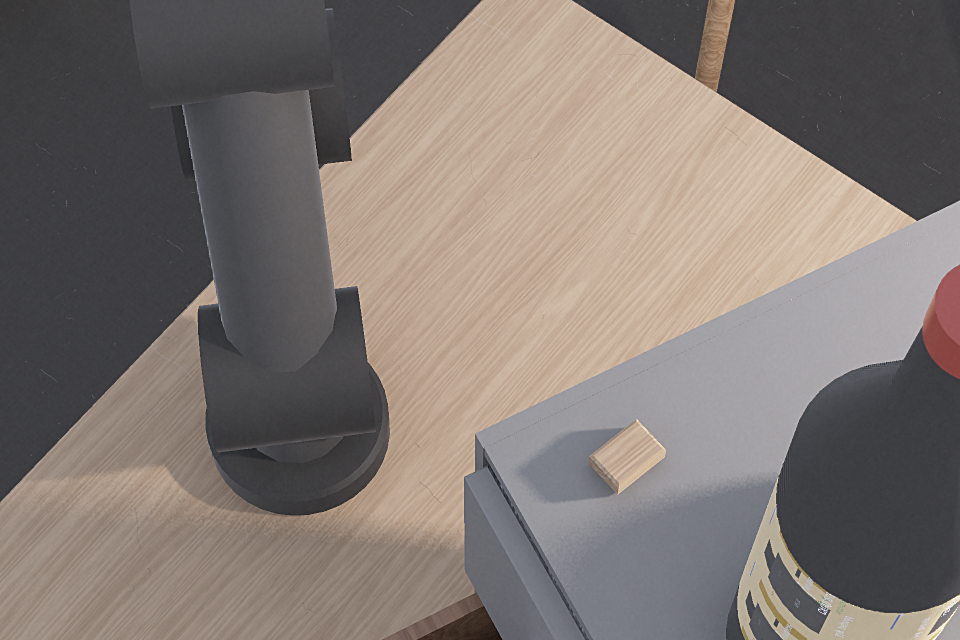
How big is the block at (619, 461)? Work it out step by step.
Actual size ≈ 2.8 cm
Opposite edges: (602, 476), (652, 436)
Size in the image = √((652 − 602)² + (476 − 436)²) = 64 px
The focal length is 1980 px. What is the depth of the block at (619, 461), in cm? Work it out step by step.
Distance = focal length × actual size ÷ size in the image = 1980 × 2.8 ÷ 64 = 86.6 cm
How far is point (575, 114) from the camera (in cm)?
156.7
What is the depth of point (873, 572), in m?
0.633
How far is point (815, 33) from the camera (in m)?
2.499
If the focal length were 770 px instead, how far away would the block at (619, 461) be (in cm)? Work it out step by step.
Distance = focal length × actual size ÷ size in the image = 770 × 2.8 ÷ 64 = 33.7 cm
